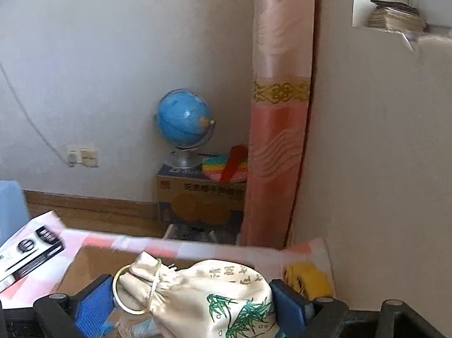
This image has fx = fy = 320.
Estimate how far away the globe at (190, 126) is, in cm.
110.8
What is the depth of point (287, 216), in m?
0.92
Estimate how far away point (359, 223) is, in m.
0.37
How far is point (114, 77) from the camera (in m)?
1.18
